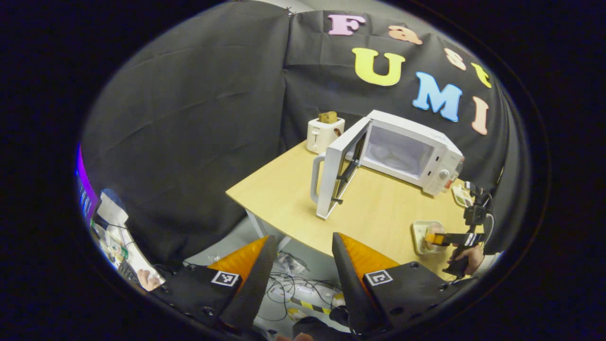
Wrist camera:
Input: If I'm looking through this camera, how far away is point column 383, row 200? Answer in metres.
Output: approx. 0.508 m
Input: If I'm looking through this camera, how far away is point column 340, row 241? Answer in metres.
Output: approx. 0.124 m
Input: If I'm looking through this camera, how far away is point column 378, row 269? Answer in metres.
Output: approx. 0.073 m
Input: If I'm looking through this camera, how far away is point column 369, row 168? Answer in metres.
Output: approx. 0.677 m
